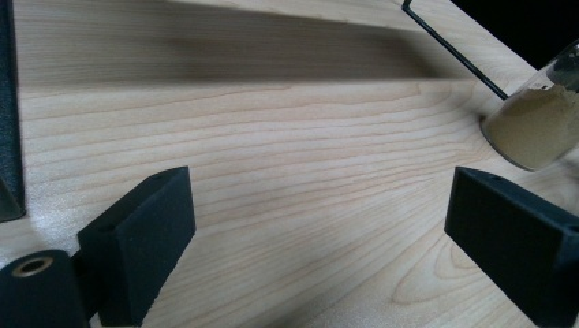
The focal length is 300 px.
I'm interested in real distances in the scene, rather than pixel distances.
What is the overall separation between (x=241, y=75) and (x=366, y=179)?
105mm

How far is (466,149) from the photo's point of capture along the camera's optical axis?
23.9cm

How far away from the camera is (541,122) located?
224 mm

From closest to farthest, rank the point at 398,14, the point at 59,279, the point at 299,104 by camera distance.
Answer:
the point at 59,279, the point at 299,104, the point at 398,14

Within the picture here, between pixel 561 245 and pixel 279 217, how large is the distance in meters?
0.101

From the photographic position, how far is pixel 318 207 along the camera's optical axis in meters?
0.153

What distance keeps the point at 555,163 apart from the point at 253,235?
1.013 feet

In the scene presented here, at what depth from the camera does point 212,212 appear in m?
0.131

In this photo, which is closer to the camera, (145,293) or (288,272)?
(145,293)

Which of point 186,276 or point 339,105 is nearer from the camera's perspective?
point 186,276

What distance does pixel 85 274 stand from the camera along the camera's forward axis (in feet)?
0.189

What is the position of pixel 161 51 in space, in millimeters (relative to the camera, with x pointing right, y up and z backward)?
(-79, 70, -183)

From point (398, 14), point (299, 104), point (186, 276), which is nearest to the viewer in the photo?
point (186, 276)

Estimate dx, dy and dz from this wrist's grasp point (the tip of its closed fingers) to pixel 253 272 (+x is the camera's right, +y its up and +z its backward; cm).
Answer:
(-2.5, -3.7, -0.8)

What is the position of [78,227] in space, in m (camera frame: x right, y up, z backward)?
(-0.078, -0.023, -0.109)

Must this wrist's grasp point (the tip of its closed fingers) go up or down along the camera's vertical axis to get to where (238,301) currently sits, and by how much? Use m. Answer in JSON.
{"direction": "down", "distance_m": 0.045}

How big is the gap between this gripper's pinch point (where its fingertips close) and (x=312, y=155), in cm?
6.2

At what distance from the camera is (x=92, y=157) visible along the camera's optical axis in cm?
12.6

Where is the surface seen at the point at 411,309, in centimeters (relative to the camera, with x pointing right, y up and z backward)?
(5.6, -6.7, -13.6)

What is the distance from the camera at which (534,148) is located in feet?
0.765

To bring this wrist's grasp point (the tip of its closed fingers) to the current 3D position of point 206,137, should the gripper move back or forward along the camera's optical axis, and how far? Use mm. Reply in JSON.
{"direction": "forward", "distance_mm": 41}

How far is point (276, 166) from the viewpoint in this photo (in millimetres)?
160

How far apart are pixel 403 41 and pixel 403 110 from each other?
0.448 feet

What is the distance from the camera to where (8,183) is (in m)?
0.106

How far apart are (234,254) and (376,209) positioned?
84 millimetres

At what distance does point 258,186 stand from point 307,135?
0.052 m

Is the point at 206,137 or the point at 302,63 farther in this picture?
the point at 302,63
